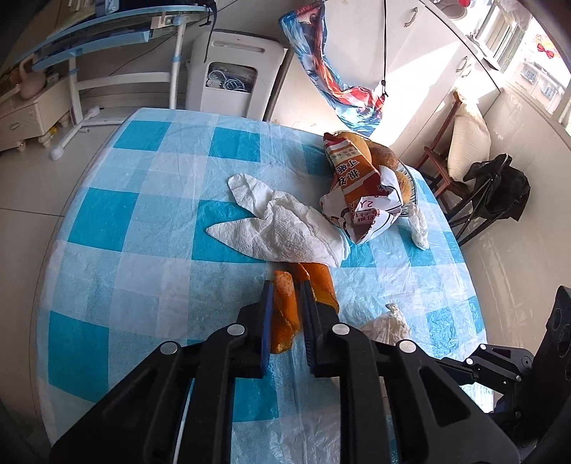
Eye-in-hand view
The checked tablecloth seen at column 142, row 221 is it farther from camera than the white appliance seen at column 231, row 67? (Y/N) N
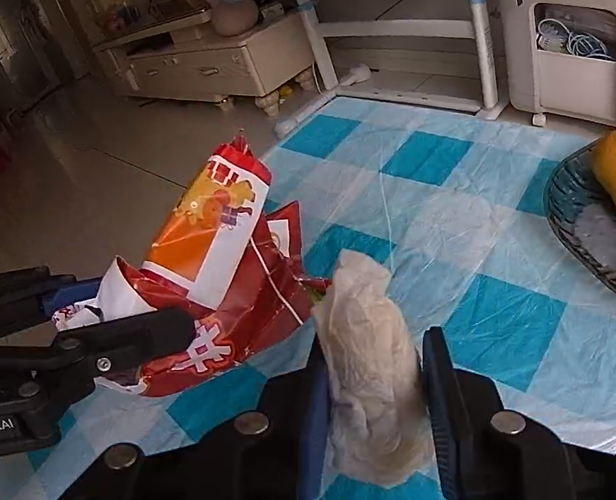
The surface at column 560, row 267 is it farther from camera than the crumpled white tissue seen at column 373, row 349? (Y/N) Y
